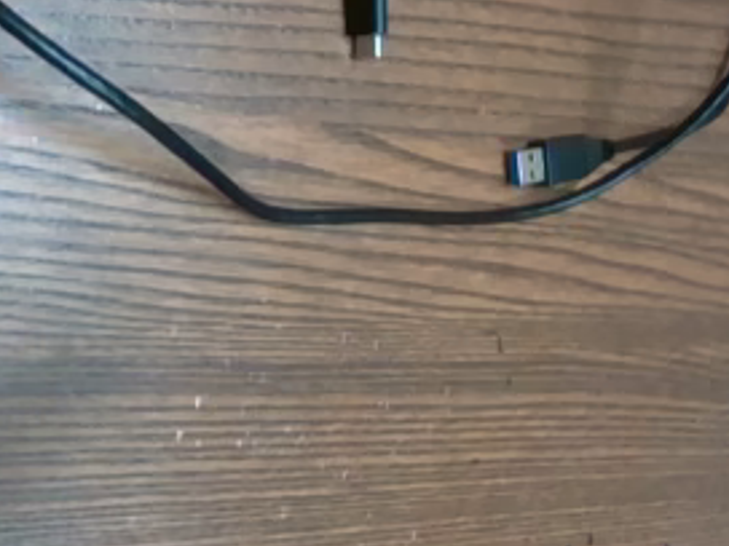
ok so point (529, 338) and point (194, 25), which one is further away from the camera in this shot Point (529, 338).
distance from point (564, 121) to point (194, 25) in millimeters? 148 mm.
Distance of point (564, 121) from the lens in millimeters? 329 mm.
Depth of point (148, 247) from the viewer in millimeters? 238 mm.
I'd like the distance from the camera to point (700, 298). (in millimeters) 382 mm.
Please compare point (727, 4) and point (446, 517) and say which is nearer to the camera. Point (446, 517).
